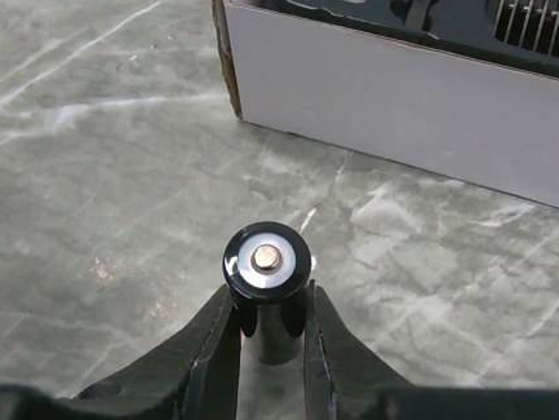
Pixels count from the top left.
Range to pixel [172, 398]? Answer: About 6.9 cm from the camera.
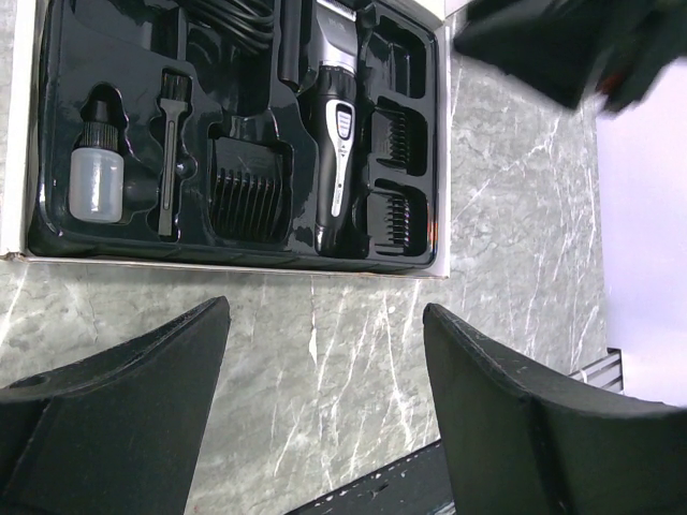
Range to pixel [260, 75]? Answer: About 24.6 cm from the camera.
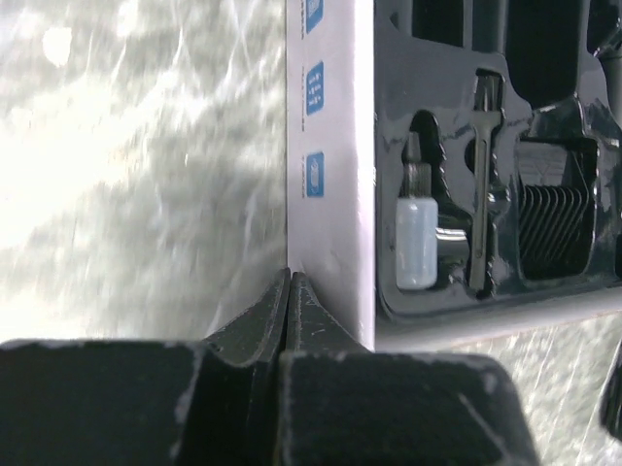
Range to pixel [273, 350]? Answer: About 7.5 cm from the camera.
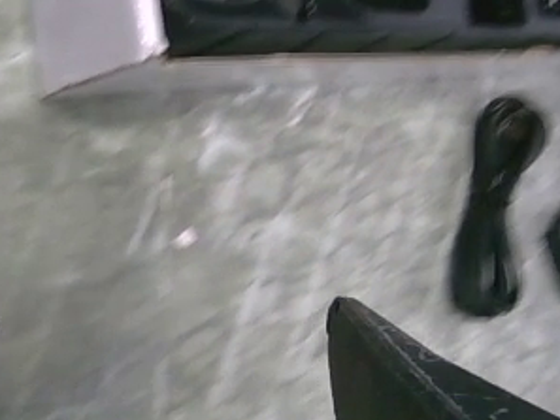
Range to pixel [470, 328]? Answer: About 36.8 cm from the camera.
